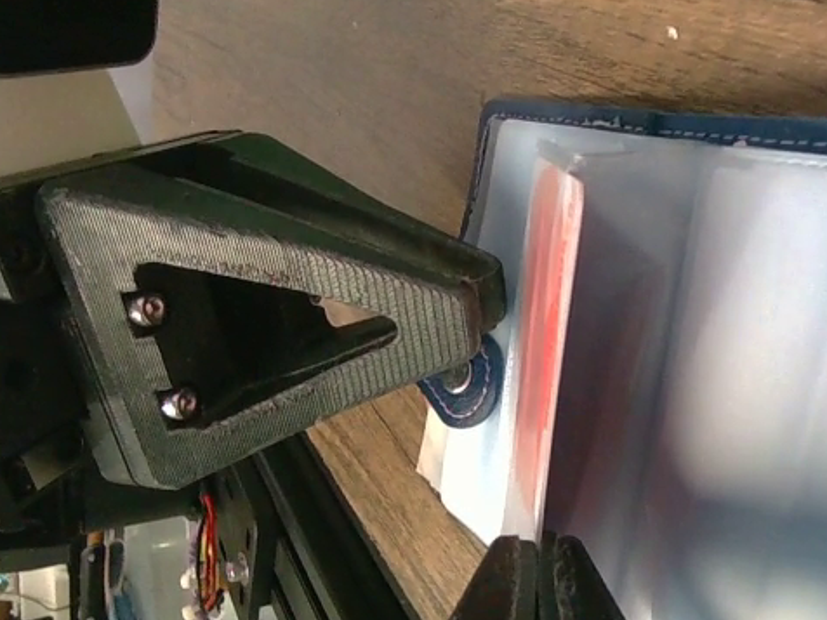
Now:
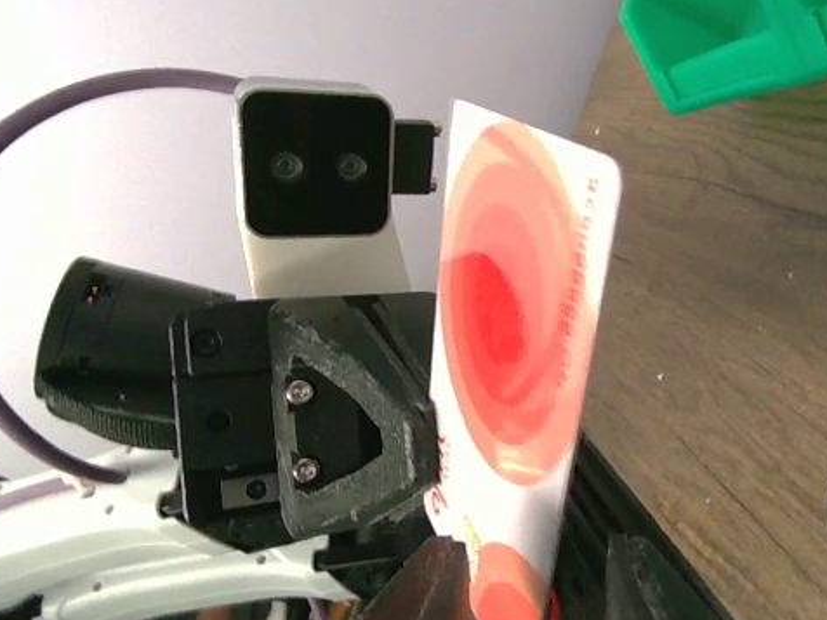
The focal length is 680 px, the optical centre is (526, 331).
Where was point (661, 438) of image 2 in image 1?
hidden
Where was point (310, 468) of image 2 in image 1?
moved
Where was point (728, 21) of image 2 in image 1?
out of view
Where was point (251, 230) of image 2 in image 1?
moved
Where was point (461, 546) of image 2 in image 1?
moved
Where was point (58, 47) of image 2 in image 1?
out of view
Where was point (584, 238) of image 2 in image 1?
moved
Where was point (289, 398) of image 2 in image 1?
moved
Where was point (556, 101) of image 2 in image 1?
out of view
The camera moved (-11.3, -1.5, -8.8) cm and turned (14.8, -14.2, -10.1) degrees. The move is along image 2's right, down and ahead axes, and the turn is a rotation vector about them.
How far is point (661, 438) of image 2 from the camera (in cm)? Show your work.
Same point in image 1: hidden, so can't triangulate
Depth by eye ≈ 39.4 cm
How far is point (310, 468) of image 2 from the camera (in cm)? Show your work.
Same point in image 1: it moved, so can't triangulate
Depth by eye ≈ 18.2 cm
